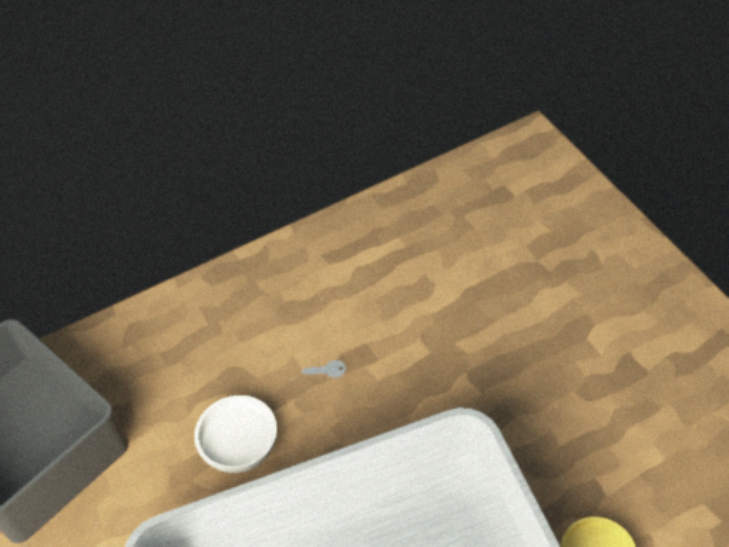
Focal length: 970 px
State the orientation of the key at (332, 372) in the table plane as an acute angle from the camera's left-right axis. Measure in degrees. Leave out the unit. 2
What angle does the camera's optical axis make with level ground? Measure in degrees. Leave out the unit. 53
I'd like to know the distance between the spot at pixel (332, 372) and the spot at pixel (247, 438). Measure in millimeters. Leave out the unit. 100
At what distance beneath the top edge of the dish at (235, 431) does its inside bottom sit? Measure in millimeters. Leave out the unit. 11
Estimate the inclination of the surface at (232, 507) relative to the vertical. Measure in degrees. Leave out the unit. 0
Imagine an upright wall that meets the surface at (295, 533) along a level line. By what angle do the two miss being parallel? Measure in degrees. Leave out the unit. 90
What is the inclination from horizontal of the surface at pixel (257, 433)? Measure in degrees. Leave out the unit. 0
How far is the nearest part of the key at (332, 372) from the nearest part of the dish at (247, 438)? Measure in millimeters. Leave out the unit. 52
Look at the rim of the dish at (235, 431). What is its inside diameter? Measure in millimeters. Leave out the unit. 67
